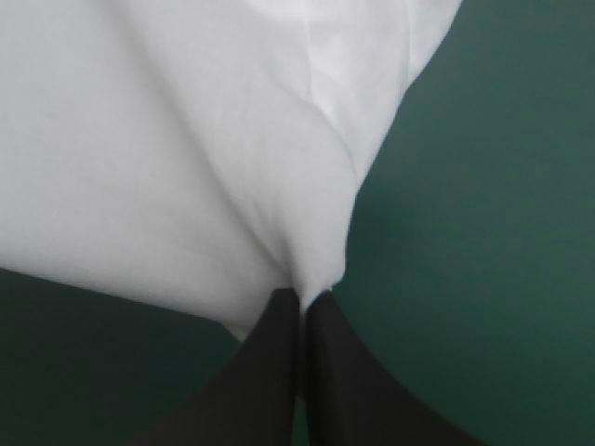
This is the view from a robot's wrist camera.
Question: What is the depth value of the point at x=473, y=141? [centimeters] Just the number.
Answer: 18.8

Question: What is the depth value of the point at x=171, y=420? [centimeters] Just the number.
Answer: 6.4

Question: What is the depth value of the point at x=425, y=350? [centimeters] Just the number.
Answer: 20.0

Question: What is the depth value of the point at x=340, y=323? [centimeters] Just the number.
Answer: 9.8

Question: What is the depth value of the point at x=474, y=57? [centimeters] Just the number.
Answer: 18.4

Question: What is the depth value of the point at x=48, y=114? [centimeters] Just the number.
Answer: 18.5

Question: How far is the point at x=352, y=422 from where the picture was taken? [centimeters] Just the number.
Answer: 6.5

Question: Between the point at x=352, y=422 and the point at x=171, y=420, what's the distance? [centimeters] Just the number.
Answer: 2.5

